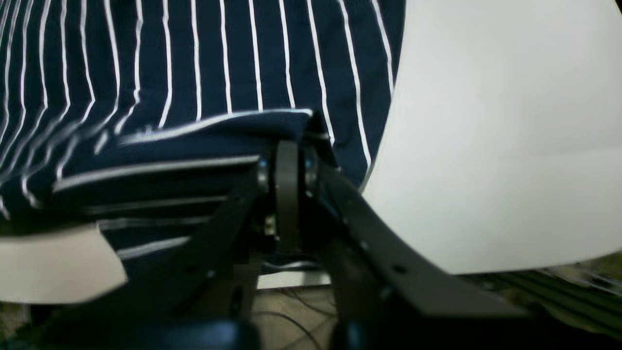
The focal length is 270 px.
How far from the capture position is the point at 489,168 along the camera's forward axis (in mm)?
201

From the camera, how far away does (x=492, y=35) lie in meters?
0.21

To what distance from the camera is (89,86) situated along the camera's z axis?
0.23 m

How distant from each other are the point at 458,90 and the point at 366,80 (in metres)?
0.07

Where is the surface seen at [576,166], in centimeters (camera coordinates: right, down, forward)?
(19.9, -0.7, 19.8)

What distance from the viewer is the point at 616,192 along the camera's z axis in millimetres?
194

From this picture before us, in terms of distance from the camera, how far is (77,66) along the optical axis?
0.743 feet

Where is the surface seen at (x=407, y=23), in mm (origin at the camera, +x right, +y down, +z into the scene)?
(78, -123, 215)

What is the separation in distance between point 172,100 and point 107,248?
0.13m

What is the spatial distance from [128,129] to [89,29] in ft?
0.35

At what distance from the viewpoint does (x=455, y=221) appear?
0.20 metres

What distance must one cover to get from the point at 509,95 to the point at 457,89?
0.131 ft

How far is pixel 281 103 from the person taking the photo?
0.704ft

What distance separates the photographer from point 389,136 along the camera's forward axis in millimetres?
208

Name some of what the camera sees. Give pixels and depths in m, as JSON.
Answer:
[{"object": "T-shirt", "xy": [194, 73], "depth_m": 0.220}]
